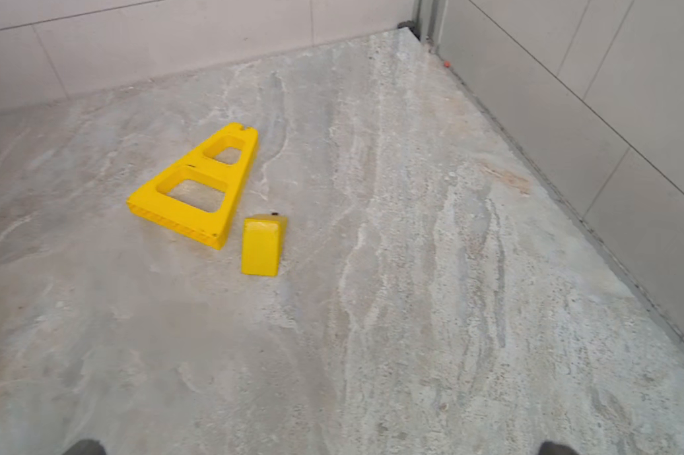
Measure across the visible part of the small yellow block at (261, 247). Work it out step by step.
Real size ≈ 4.7 cm
Edge pixels: (258, 276), (266, 214)
Size in the image = sqrt((266 - 258)^2 + (276 - 214)^2) = 63 px
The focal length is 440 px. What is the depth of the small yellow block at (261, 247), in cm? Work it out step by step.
Distance from the camera = focal length * real size / size in the image = 440 * 4.7 / 63 = 32.8 cm
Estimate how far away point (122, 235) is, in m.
0.388
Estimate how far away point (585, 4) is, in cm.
38.1
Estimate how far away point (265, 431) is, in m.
0.290
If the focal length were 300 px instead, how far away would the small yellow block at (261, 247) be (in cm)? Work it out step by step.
Distance from the camera = focal length * real size / size in the image = 300 * 4.7 / 63 = 22.4 cm
